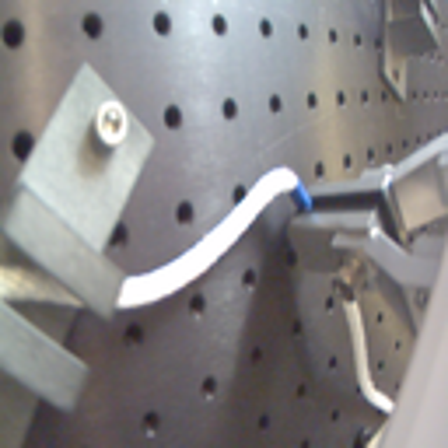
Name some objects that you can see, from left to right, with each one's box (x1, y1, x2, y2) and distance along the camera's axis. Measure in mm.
metal bracket: [0, 66, 154, 410]; 97 mm
silver screw: [94, 102, 130, 147]; 99 mm
metal bracket: [382, 0, 441, 102]; 197 mm

